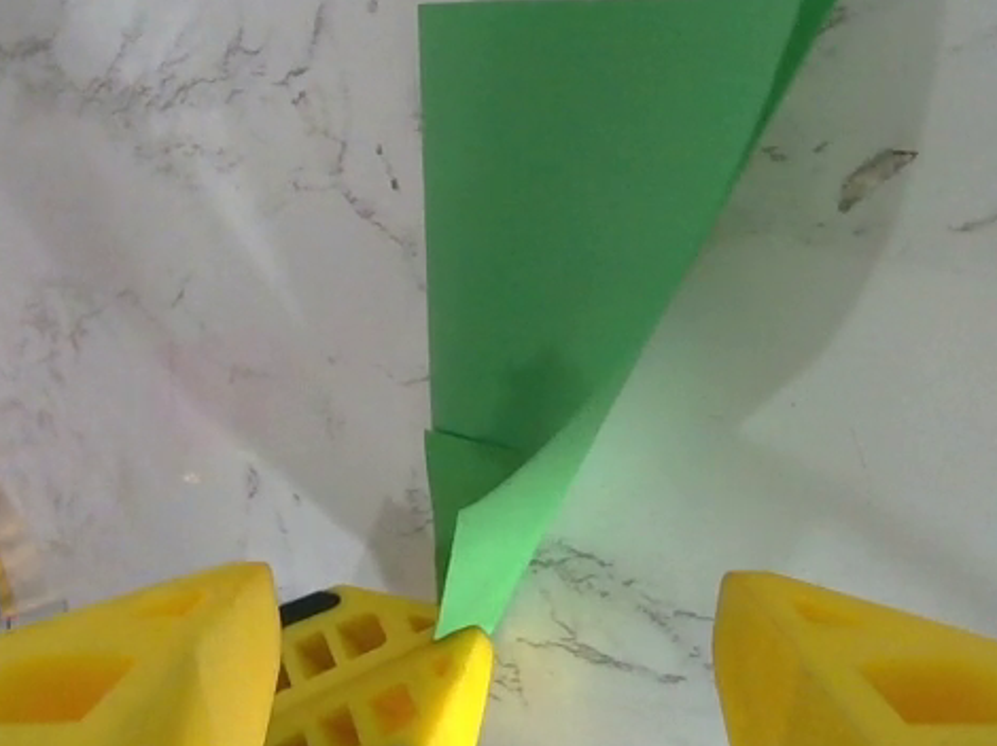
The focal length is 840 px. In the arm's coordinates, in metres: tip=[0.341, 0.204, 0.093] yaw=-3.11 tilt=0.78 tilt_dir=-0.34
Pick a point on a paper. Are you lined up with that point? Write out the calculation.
Paper: pixel (580, 219)
Where the gripper would land if lowered vertically: (798, 432)
Offset right in the picture ≈ -0.048 m
Offset up in the picture ≈ 0.036 m
Picture right, in the arm's axes = (cos(yaw), sin(yaw)) = (cos(-3.11), sin(-3.11)) = (-1.000, -0.032)
Picture up, in the arm's axes = (-sin(yaw), cos(yaw)) = (0.032, -1.000)
Move = offset right * picture right + offset up * picture up = -0.048 * (-1.000, -0.032) + 0.036 * (0.032, -1.000) = (0.049, -0.034) m
Target = tip + move = (0.341, 0.204) + (0.049, -0.034) = (0.390, 0.170) m
Distance to move = sqrt(0.049^2 + (-0.034)^2) = 0.060 m
Lined up (within 0.02 m)? 0.060 >= 0.02, so no
